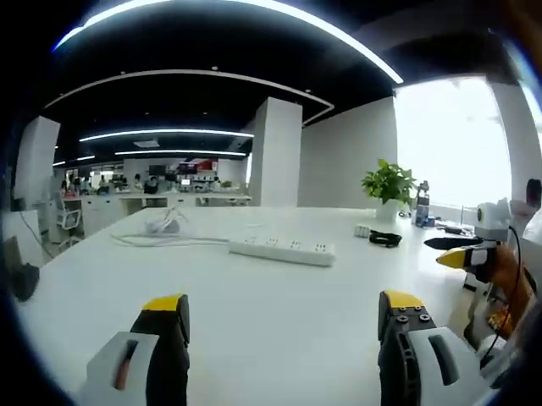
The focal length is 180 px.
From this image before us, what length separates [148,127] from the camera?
3535 millimetres

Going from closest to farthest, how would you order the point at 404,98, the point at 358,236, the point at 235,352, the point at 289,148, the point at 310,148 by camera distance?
the point at 235,352
the point at 358,236
the point at 404,98
the point at 289,148
the point at 310,148

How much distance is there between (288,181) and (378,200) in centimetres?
257.0

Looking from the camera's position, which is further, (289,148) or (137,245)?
(289,148)

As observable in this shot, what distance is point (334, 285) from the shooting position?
23.5 centimetres

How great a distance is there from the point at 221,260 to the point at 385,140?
281.3cm

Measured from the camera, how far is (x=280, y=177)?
3.36 metres

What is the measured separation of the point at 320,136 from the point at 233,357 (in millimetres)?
3904

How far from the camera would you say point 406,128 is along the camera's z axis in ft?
6.21

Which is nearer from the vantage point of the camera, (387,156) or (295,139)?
(387,156)

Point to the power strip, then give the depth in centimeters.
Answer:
(283, 250), 31.5 centimeters

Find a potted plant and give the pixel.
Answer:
(389, 188)

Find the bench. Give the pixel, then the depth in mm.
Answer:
(254, 296), 203 mm

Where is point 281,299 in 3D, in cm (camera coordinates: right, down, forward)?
(0.3, 10.4, 20.2)

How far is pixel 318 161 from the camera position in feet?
11.81

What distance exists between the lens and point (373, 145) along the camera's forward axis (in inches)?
95.17

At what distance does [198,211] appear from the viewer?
0.81 meters

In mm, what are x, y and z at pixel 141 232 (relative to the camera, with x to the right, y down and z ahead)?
(-379, 50, 383)

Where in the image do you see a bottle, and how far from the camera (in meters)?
[420,204], 0.721 meters

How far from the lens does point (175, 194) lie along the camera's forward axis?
85.41 inches

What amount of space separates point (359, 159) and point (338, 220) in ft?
7.68
